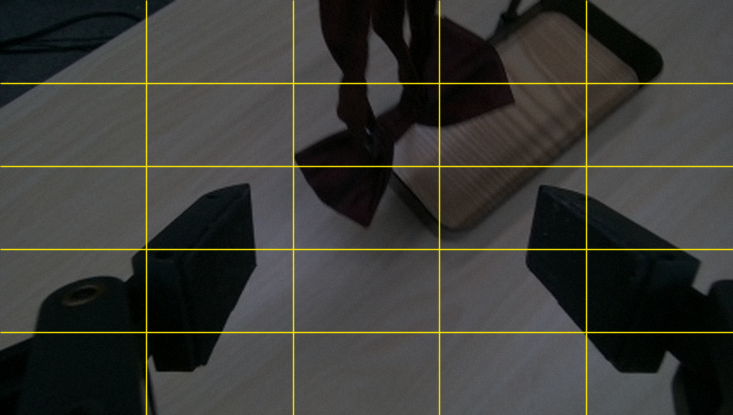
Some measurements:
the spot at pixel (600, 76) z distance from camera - 28 centimeters
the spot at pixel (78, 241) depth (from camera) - 27 centimeters
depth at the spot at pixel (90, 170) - 29 centimeters
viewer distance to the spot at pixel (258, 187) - 28 centimeters
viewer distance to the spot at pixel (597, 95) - 28 centimeters
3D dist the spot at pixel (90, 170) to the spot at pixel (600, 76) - 40 centimeters
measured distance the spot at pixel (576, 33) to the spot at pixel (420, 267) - 22 centimeters
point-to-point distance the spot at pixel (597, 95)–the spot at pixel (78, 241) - 40 centimeters
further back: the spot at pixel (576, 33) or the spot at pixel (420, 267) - the spot at pixel (576, 33)
